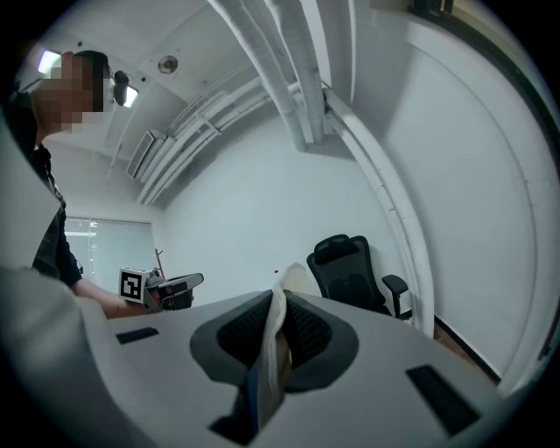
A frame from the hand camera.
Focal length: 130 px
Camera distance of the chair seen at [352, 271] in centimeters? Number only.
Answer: 90
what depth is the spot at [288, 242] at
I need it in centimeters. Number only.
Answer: 122
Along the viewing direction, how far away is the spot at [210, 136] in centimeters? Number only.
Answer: 133
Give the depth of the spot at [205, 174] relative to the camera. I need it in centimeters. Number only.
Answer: 167
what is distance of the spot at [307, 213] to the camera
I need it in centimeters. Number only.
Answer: 118
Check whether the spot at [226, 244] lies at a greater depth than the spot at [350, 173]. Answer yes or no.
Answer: Yes.
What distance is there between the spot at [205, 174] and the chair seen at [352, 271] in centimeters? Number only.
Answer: 208
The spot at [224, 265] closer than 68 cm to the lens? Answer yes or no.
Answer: No.
